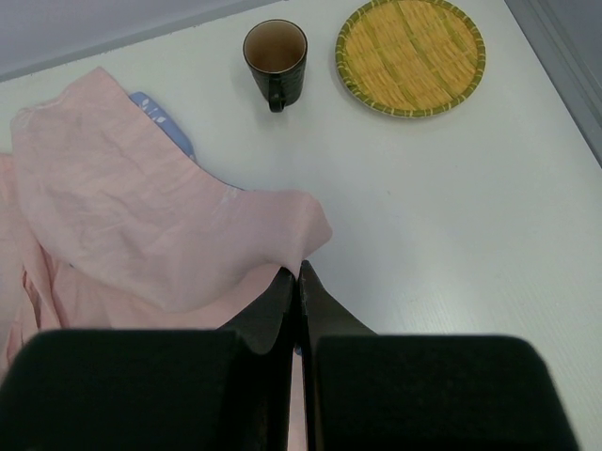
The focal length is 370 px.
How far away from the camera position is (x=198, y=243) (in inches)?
15.33

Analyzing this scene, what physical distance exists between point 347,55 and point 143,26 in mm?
287

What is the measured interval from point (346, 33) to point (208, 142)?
0.217 meters

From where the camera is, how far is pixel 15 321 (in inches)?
15.61

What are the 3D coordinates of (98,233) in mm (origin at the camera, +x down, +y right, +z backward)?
(9, -228, -408)

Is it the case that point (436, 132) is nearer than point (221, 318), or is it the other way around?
point (221, 318)

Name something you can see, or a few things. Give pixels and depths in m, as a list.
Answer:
- round woven yellow plate (410, 54): 0.454 m
- table (451, 207): 0.407 m
- pink cloth (142, 216): 0.415 m
- dark cup (276, 58): 0.430 m

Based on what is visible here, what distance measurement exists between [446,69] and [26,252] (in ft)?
1.756

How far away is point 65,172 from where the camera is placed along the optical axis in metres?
0.442

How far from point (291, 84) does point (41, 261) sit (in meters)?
0.345

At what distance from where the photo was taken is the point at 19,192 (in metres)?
0.436

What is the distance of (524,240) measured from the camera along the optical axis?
1.291ft

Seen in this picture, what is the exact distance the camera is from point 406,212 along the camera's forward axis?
40.8 centimetres

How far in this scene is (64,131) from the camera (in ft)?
1.514

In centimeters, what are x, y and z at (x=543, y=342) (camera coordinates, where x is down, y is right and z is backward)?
(11.8, 24.1, -36.5)

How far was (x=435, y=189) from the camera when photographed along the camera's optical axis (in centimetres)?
41.4

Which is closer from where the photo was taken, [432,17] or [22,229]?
[22,229]
